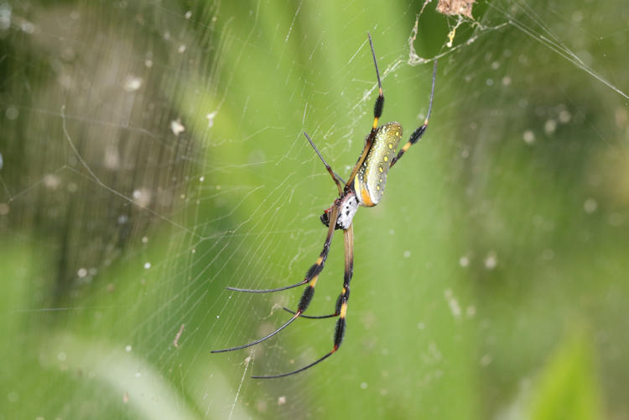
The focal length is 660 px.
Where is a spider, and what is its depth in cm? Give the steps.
Location: (345, 210)
Opposite edges: (275, 376), (436, 61)
Apparent size = √((436 - 275)² + (376 - 61)²) = 354 px
Actual size ≈ 9.3 cm
Distance from the camera = focal length · actual size / apparent size = 660 · 9.3 / 354 = 17.3 cm
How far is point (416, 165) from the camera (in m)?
0.20
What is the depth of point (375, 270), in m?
0.20
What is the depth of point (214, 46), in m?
0.17
